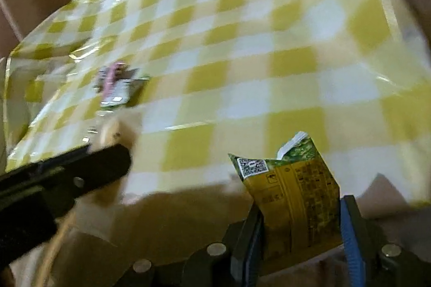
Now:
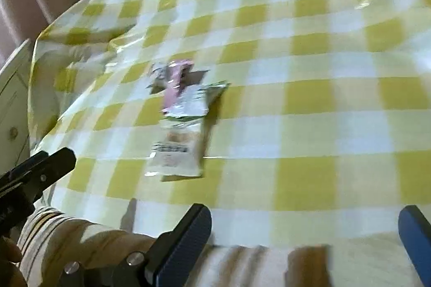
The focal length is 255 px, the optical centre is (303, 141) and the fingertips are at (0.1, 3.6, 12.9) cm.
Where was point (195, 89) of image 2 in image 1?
[122, 83]
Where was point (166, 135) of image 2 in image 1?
[98, 122]
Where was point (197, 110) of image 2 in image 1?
[120, 99]
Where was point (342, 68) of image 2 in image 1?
[242, 49]
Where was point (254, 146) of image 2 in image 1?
[158, 122]
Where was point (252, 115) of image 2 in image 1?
[162, 98]
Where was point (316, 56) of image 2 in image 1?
[225, 42]
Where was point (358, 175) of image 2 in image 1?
[234, 137]
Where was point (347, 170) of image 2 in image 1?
[226, 132]
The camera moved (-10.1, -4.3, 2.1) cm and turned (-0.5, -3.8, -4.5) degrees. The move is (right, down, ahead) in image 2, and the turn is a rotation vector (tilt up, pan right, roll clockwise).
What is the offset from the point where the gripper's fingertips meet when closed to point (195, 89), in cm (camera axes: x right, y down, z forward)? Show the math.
Match in image 1: (122, 83)
Lens distortion: too large to triangulate
Depth by eye ≈ 29.1 cm
Right of the camera ≈ -13.4 cm
Down from the camera ≈ -6.4 cm
Offset = (right, down, depth) - fingertips = (-13.4, -6.4, 29.1) - (0.1, 3.6, 12.9) = (-13.5, -10.0, 16.2) cm
If I closed now, would that point be between the fingertips? no
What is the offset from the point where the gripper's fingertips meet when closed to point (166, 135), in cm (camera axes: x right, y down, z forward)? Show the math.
Match in image 1: (98, 122)
Lens distortion: too large to triangulate
Depth by eye ≈ 26.2 cm
Right of the camera ≈ -15.8 cm
Down from the camera ≈ -0.7 cm
Offset = (right, down, depth) - fingertips = (-15.8, -0.7, 26.2) - (0.1, 3.6, 12.9) = (-15.9, -4.3, 13.3) cm
If I closed now, would that point be between the fingertips? no
